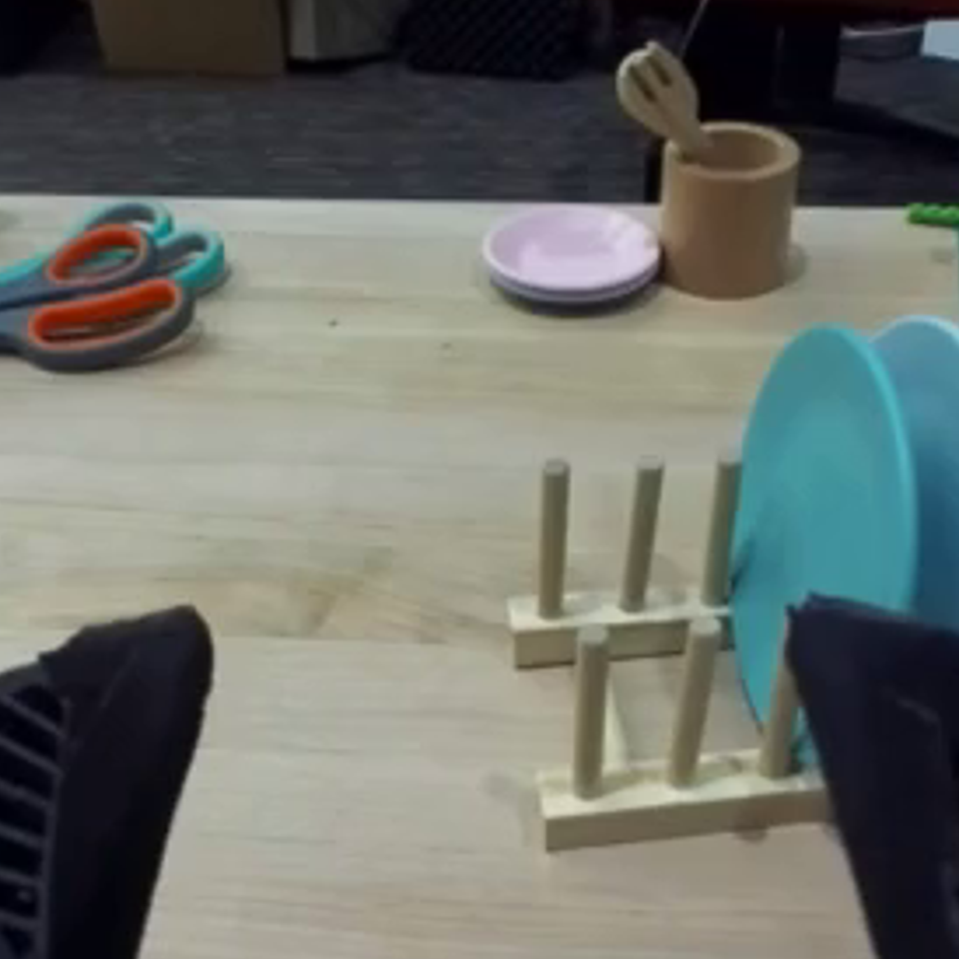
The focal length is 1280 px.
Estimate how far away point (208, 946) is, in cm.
32.3
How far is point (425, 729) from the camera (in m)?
0.377
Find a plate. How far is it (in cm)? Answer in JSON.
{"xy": [558, 250], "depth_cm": 58.7}
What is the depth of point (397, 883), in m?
0.336
